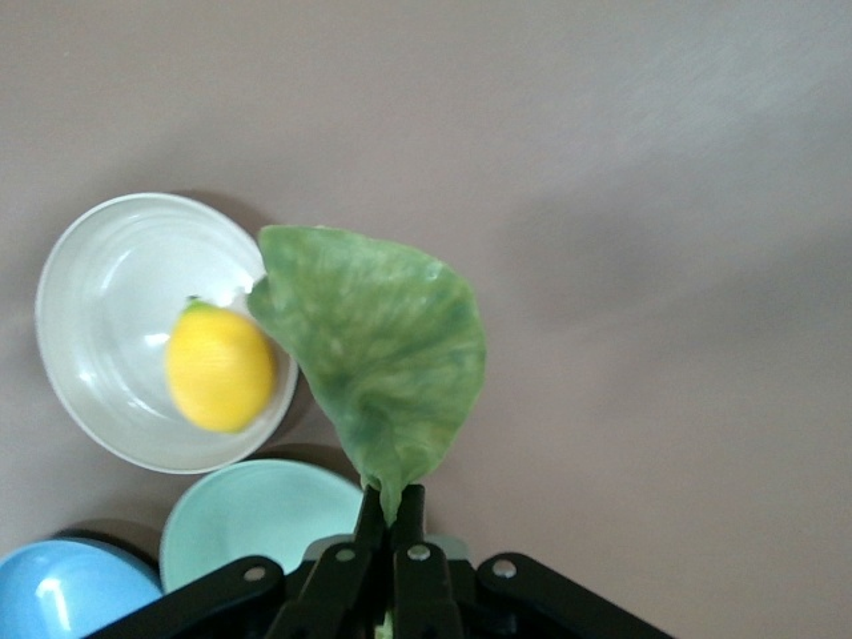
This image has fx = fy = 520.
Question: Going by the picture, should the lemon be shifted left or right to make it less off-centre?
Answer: right

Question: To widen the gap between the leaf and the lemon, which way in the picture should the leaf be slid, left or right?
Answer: right

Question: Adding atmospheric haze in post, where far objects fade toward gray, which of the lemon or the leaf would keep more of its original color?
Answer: the leaf

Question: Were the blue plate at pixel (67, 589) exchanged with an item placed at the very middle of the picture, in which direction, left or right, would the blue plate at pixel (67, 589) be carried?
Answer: right

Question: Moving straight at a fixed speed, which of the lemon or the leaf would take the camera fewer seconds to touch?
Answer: the leaf

